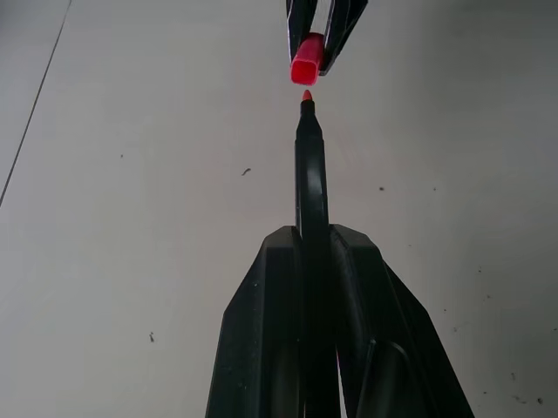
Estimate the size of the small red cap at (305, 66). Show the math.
True span ≈ 1.9 cm
Edge pixels: (301, 84), (313, 33)
Span in the image = √((313 - 301)² + (84 - 33)²) = 52 px
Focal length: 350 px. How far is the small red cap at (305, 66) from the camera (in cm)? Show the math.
Depth = focal length · true span / span in the image = 350 · 1.9 / 52 = 12.8 cm
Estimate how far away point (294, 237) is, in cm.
8.4
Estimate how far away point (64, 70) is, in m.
0.25
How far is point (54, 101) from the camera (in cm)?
23.5
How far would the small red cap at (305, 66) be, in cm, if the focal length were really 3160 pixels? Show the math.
Depth = focal length · true span / span in the image = 3160 · 1.9 / 52 = 115.5 cm
